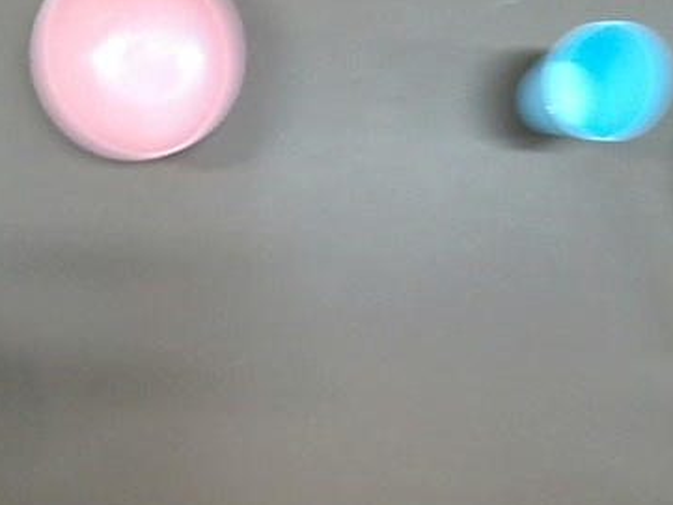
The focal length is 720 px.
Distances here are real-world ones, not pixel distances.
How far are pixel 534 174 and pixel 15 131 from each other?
1.317ft

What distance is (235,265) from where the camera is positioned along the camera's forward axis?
56.6 centimetres

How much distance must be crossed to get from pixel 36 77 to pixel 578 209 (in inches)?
16.54

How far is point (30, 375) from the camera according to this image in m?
0.56

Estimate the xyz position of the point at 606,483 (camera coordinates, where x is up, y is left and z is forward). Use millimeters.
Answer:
(-197, -230, 611)

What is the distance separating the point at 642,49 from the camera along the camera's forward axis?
1.687 feet

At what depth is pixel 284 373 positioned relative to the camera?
1.884 feet

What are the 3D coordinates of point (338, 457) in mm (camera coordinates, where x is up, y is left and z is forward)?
(-169, -1, 583)

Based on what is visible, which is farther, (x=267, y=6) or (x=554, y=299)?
(x=554, y=299)

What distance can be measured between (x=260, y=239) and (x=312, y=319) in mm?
76

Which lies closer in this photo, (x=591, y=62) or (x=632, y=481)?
(x=591, y=62)

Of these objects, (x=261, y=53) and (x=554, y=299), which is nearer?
(x=261, y=53)

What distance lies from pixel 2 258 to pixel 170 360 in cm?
15.3

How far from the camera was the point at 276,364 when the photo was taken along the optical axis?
57.3 centimetres

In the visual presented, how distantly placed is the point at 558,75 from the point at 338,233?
8.00 inches

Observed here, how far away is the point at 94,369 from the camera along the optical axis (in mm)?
560

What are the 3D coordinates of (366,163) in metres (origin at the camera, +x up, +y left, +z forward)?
(0.068, -0.022, 0.572)

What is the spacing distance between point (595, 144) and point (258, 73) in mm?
269

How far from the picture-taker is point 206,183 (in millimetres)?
560

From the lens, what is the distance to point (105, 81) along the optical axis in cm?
53.2

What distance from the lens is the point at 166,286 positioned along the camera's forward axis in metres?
0.56
